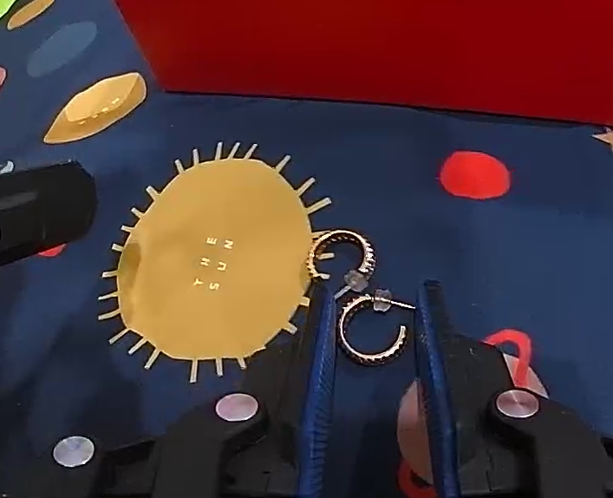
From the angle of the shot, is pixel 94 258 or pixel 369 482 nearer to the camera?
pixel 369 482

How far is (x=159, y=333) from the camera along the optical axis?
0.469 ft

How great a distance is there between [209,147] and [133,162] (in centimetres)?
2.8

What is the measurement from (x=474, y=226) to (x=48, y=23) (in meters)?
0.251

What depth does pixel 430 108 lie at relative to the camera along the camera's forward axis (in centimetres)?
15.8

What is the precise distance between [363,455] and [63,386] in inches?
3.38

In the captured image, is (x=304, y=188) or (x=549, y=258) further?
(x=304, y=188)

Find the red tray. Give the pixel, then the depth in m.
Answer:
(513,75), 0.133 m

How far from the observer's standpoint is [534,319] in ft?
0.391

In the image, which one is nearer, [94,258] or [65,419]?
[65,419]

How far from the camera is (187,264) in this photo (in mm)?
151

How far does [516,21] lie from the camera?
0.116 m

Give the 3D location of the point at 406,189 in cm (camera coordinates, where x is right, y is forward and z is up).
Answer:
(2.7, 14.5, 1.6)

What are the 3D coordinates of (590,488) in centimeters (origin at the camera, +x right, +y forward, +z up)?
(3.7, 6.0, -3.4)

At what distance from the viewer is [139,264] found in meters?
0.155

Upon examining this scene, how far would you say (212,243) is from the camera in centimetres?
15.3

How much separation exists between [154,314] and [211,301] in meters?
0.017

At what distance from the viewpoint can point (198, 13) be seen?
14.8cm
